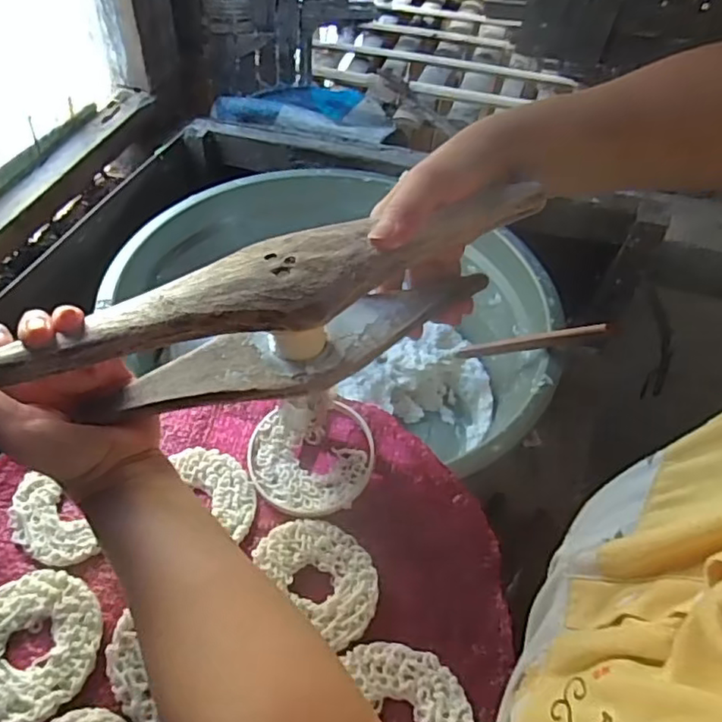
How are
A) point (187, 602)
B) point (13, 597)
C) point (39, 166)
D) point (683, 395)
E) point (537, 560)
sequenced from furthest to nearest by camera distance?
point (683, 395)
point (39, 166)
point (537, 560)
point (13, 597)
point (187, 602)

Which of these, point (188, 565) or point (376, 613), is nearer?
point (188, 565)

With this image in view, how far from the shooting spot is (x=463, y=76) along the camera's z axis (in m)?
0.932

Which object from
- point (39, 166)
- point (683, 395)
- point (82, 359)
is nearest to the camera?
point (82, 359)

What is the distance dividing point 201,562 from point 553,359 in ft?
1.131

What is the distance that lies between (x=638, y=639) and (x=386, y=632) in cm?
14.3

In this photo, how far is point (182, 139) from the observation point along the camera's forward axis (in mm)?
711

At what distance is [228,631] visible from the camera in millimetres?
257

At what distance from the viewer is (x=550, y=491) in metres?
0.631

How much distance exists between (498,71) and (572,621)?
2.795 feet

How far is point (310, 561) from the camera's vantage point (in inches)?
15.01

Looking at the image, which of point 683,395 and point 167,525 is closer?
point 167,525

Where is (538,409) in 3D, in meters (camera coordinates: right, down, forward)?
(0.130, 0.036, 0.487)

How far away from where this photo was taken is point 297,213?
0.708m

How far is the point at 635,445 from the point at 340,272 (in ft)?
2.284

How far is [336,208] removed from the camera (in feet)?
2.321

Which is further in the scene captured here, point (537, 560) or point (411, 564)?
point (537, 560)

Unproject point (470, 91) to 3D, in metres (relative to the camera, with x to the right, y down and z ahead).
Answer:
(0.151, -0.395, 0.895)

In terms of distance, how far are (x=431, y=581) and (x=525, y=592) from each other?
196 millimetres

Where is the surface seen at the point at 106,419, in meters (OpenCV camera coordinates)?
(-0.146, 0.033, 0.326)

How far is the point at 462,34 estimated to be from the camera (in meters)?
1.019

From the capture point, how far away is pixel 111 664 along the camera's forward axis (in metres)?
0.329

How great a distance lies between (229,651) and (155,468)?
12.3cm
